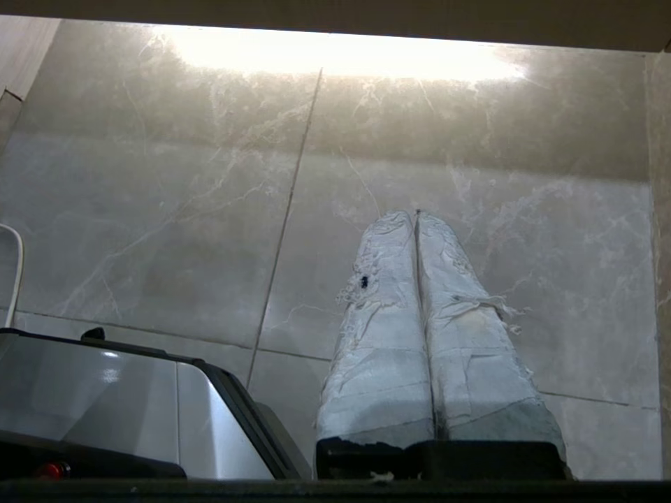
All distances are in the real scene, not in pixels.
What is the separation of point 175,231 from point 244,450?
0.43 metres

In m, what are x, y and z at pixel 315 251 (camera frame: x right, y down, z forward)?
(-0.028, -0.001, 0.688)

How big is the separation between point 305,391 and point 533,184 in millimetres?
451

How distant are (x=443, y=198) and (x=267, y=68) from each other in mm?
396

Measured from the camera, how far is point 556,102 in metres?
0.70

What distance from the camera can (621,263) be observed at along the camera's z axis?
24.06 inches

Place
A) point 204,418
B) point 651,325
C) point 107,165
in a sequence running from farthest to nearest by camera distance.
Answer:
point 107,165
point 651,325
point 204,418

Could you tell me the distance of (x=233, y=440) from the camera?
16.34 inches

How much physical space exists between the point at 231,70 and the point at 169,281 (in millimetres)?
391

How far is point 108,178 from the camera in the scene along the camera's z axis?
805mm

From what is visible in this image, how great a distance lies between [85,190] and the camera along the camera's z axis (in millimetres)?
805

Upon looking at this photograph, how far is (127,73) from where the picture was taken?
876mm

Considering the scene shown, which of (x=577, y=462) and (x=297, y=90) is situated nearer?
(x=577, y=462)

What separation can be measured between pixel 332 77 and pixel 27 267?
587 mm

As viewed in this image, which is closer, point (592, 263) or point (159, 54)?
point (592, 263)

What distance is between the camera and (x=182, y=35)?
88.1cm

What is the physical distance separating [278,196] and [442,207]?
25.7cm

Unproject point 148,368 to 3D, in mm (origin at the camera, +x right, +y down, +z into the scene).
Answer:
(-174, 110, 443)

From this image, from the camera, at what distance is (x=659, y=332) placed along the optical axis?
588mm

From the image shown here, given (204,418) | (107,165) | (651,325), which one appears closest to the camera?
(204,418)

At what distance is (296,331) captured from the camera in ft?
2.16

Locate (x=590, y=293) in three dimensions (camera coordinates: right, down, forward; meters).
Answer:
(0.356, 0.059, 0.606)
